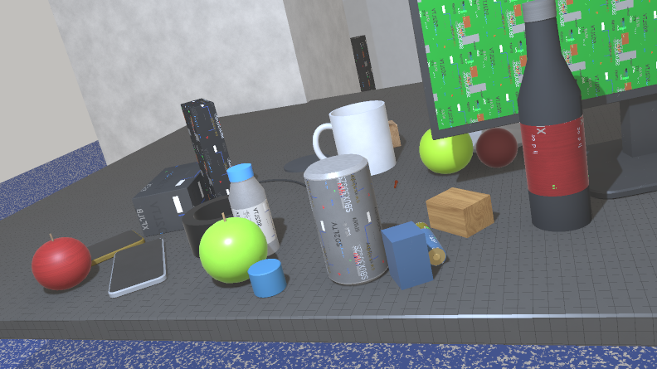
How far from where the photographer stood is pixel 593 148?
764mm

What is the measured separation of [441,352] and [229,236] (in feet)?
3.485

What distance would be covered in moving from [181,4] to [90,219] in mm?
905

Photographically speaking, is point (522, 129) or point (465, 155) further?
point (465, 155)

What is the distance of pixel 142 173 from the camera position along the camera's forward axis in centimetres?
127.2

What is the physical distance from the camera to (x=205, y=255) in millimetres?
613

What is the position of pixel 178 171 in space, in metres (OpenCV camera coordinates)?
(-0.250, -0.022, 0.938)

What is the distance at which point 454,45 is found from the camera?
2.144 feet

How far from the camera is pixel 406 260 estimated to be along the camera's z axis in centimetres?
53.8

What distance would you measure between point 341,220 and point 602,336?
0.243 metres

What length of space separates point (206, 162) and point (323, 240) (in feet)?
1.026

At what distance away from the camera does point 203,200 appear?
88.9cm

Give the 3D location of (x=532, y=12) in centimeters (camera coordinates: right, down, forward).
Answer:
(19.3, -16.2, 53.2)

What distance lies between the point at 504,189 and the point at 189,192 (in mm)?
446

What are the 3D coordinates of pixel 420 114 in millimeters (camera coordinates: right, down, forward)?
(198, -153, 1218)

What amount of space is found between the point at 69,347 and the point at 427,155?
66.84 inches

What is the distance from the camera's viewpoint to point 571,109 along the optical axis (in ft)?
1.785

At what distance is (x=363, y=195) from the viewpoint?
54.8cm

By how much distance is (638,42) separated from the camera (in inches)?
25.54
